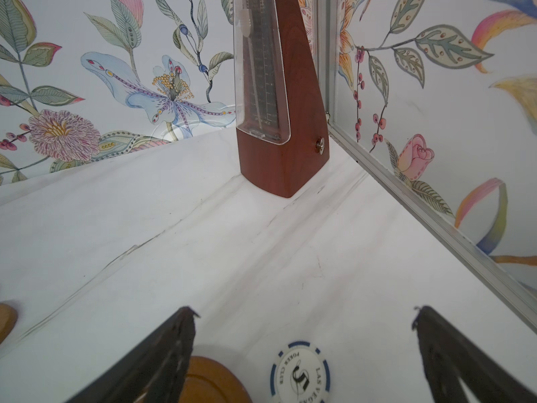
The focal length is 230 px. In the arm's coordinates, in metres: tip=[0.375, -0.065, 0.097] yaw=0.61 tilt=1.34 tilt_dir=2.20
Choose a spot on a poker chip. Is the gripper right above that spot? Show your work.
Poker chip: at (300, 375)
Where the gripper would land: (309, 377)
Gap right in the image ≈ -0.006 m
Gap up in the image ≈ 0.002 m
Image right, in the arm's axes = (cos(yaw), sin(yaw)) = (cos(0.61), sin(0.61)) = (0.820, 0.573)
Image up, in the arm's axes = (-sin(yaw), cos(yaw)) = (-0.573, 0.820)
Move = gap right × image right + gap up × image up = -0.006 × (0.820, 0.573) + 0.002 × (-0.573, 0.820) = (-0.006, -0.002) m
Target = tip + move = (0.375, -0.065) + (-0.006, -0.002) = (0.369, -0.067) m
Length of the move = √((-0.006)² + (-0.002)²) = 0.006 m
Lined up (within 0.02 m)? 0.006 < 0.02, so yes
